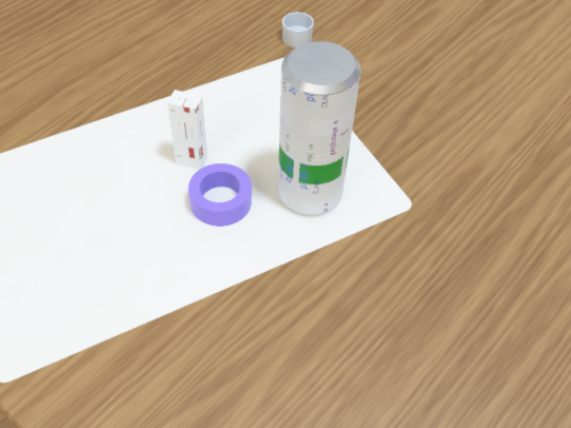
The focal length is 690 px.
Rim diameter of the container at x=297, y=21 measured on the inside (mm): 28
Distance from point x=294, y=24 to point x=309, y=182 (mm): 244
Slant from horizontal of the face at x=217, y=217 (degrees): 90
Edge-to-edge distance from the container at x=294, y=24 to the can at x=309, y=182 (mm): 160
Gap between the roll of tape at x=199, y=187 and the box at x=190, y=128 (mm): 14
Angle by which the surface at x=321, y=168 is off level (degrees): 90
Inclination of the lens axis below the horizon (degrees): 52
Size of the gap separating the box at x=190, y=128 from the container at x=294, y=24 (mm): 166
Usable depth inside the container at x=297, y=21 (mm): 15
